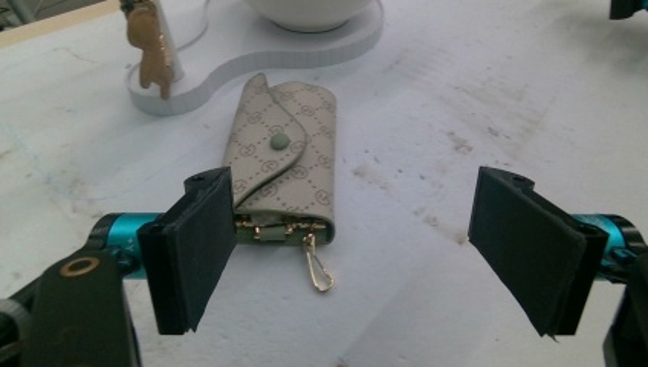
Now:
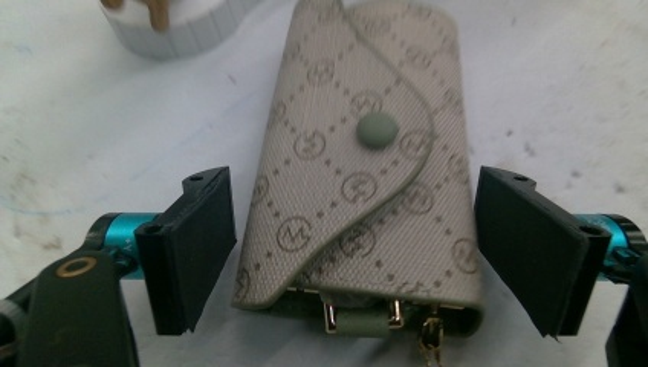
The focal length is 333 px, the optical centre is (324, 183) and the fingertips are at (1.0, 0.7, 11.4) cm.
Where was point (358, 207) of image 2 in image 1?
[268, 173]
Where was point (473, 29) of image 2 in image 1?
[352, 98]
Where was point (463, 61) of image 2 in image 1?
[341, 114]
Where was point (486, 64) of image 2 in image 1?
[357, 116]
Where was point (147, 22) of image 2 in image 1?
[158, 94]
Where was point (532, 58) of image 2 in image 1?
[383, 113]
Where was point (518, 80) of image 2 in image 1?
[374, 124]
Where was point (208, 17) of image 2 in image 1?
[193, 91]
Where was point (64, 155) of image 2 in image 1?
[102, 169]
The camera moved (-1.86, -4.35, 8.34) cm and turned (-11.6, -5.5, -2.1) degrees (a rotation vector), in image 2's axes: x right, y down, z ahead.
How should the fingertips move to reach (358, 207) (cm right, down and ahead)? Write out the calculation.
Match in image 1: (268, 173)
Lens distortion: small
Without the rotation = (268, 173) rotated by (11.6, 5.5, 2.1) degrees = (301, 103)
Disparity in y = 103 - 207 = -104 px
Pixels from centre = 103 - 183 = -80 px
Depth = (focal length · move down - pixels from centre · move ahead) / disparity = (333 · (-4.35) - (-80) · 8.34) / (-104) = (-1448.55 - (-667.2)) / (-104) = -781.35 / (-104) = 7.5 cm
Right of the camera = (x - centre x) · depth / focal length = (358 - 324) · 7.5 / 333 = 0.8 cm
Down from the camera = (y - centre y) · depth / focal length = (207 - 183) · 7.5 / 333 = 0.5 cm
From the fingertips = (right, down, depth) - fingertips = (0.8, 0.5, 7.5) - (1.0, 0.7, 11.4) = (-0.2, -0.2, -3.9) cm
Is that point where the fingertips would close? maybe
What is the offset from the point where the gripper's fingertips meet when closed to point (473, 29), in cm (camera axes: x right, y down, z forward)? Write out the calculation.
Match in image 1: (352, 98)
Lens distortion: small
Without the rotation = (352, 98) rotated by (11.6, 5.5, 2.1) degrees = (393, 21)
Disparity in x = 393 - 473 = -80 px
Pixels from centre = 393 - 324 = 69 px
Depth = (focal length · move right - pixels from centre · move ahead) / disparity = (333 · (-1.86) - 69 · 8.34) / (-80) = (-619.38 - 575.46) / (-80) = -1194.84 / (-80) = 14.9 cm
Right of the camera = (x - centre x) · depth / focal length = (473 - 324) · 14.9 / 333 = 6.7 cm
Down from the camera = (y - centre y) · depth / focal length = (29 - 183) · 14.9 / 333 = -6.9 cm
From the fingertips = (right, down, depth) - fingertips = (6.7, -6.9, 14.9) - (1.0, 0.7, 11.4) = (5.7, -7.6, 3.5) cm
Is that point where the fingertips would close? no
